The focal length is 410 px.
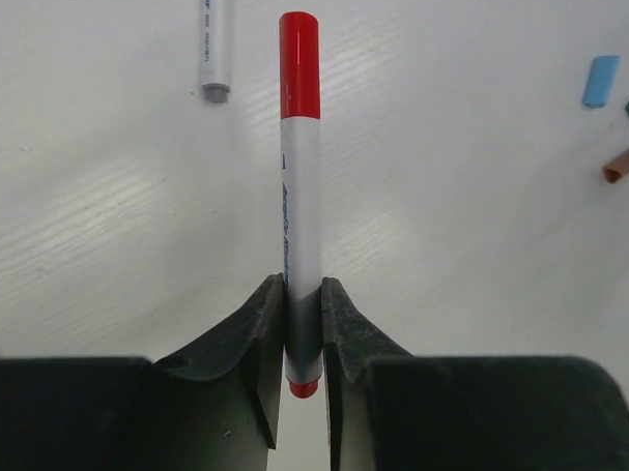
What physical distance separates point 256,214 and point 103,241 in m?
0.072

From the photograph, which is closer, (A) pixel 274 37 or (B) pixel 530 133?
(A) pixel 274 37

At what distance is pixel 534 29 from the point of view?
240 millimetres

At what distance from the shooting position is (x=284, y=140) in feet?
0.418

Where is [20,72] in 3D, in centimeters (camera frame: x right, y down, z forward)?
(-12.4, -6.8, 17.1)

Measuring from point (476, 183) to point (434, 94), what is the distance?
0.191ft

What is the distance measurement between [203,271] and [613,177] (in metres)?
0.272

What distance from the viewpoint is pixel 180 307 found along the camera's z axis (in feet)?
0.662

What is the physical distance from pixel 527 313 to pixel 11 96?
30.5cm

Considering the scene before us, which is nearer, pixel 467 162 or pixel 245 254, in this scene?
pixel 245 254

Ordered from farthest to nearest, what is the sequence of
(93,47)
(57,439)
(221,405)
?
(93,47), (221,405), (57,439)

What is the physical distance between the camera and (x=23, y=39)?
0.170 m

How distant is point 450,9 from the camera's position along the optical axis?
8.78 inches

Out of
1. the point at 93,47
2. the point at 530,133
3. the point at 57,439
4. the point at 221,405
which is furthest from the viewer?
the point at 530,133

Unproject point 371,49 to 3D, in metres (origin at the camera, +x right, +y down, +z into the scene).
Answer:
(0.030, -0.098, 0.213)

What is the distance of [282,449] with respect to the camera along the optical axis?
0.745 ft

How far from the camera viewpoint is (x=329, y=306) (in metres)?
0.109

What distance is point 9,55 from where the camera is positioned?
0.169 m

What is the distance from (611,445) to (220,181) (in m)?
0.189

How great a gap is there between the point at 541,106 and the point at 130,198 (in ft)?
0.796

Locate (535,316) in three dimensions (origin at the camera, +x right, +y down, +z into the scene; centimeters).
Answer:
(14.8, 5.4, 26.7)

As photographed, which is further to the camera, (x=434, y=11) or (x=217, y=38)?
(x=434, y=11)

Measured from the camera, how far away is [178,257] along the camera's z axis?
19.9cm
